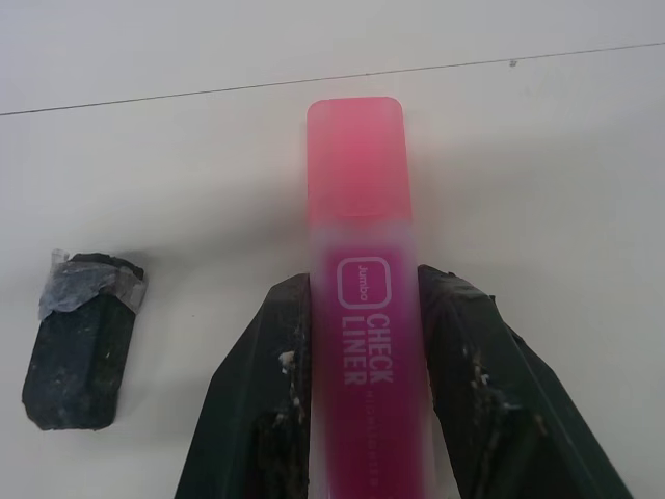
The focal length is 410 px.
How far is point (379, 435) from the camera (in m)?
0.075
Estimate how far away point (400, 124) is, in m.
0.096
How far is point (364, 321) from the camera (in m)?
0.080
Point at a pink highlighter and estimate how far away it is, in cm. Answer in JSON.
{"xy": [372, 452], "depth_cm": 7.5}
